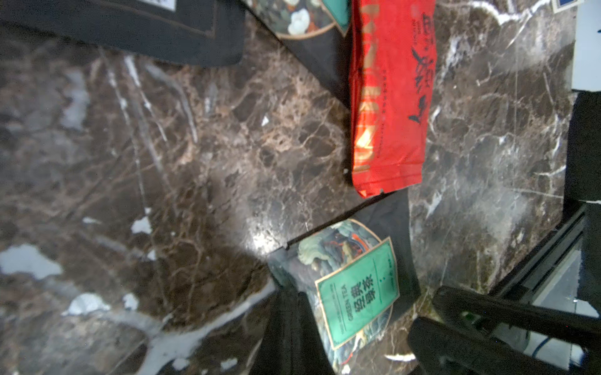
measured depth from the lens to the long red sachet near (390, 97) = 9 cm
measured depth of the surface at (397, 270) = 13 cm
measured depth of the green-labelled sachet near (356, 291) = 11 cm
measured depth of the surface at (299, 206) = 10 cm
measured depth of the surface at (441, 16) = 12 cm
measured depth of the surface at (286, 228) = 9 cm
